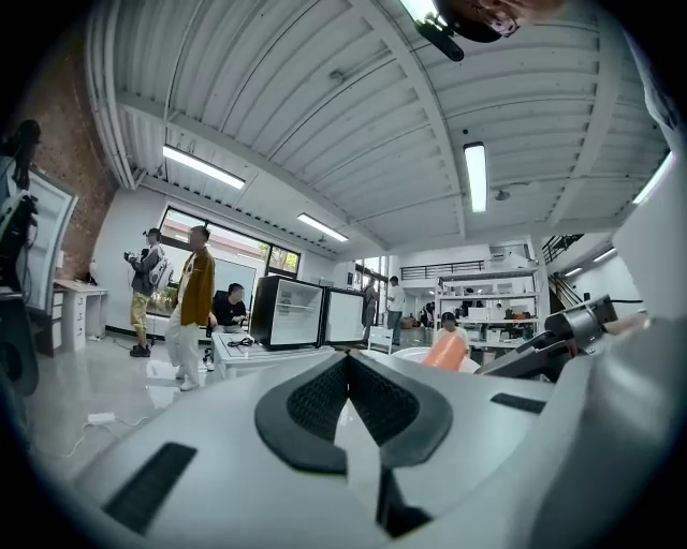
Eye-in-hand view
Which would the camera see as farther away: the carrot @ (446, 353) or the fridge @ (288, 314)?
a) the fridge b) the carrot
a
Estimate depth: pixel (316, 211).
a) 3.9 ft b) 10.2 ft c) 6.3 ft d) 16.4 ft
b
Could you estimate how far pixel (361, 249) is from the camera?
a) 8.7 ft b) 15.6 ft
b
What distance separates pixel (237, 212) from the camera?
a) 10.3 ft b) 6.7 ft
a
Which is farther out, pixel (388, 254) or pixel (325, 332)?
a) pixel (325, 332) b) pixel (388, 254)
b
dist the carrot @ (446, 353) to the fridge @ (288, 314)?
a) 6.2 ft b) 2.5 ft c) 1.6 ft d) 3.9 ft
d
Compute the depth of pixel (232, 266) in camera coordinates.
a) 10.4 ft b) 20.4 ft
a
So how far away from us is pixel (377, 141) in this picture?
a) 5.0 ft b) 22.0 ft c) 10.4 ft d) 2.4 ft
a
